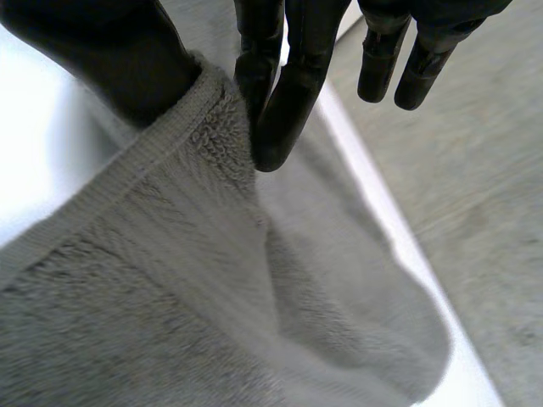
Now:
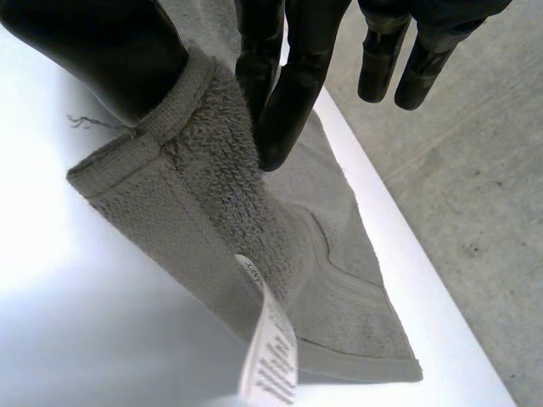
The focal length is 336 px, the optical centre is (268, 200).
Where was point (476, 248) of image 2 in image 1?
[530, 335]
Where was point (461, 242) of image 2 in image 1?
[511, 324]
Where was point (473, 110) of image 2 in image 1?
[527, 166]
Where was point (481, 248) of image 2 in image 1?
[537, 335]
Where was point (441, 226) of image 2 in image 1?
[484, 300]
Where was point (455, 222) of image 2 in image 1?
[502, 297]
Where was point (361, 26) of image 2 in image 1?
hidden
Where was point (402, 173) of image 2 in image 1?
[436, 229]
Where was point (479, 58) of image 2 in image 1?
[537, 107]
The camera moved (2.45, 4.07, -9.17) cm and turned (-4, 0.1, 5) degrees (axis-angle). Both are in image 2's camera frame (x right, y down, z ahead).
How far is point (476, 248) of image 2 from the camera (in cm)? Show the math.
Same point in image 1: (530, 335)
Lens distortion: small
Without the rotation = (530, 335) rotated by (4, -0.1, -5) degrees = (533, 286)
Parallax in x = 533 - 476 = 57 px
Pixels from centre = 533 - 268 = 265 px
Depth = (focal length · move right - pixels from centre · move ahead) / parallax = (336 · 2.45 - 265 · (-9.17)) / 57 = (823.2 - (-2430.05)) / 57 = 3253.25 / 57 = 57.1 cm
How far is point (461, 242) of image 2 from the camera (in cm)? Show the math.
Same point in image 1: (511, 324)
Lens distortion: small
Without the rotation = (511, 324) rotated by (4, -0.1, -5) degrees = (514, 277)
Parallax in x = 514 - 461 = 53 px
Pixels from centre = 514 - 268 = 246 px
Depth = (focal length · move right - pixels from centre · move ahead) / parallax = (336 · 2.45 - 246 · (-9.17)) / 53 = (823.2 - (-2255.82)) / 53 = 3079.02 / 53 = 58.1 cm
